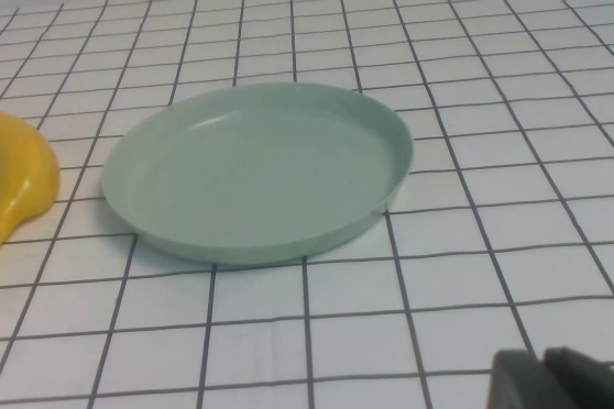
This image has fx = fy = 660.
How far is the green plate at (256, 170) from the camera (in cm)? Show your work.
Physical size ≈ 18.1 cm
Edges: (103, 174), (406, 174)
Size in the image = 406 - 103 = 303 px
Depth = focal length * physical size / size in the image = 660 * 18.1 / 303 = 39.4 cm
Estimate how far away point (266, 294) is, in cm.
33.2
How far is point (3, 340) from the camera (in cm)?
32.0
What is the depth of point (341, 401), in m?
0.277
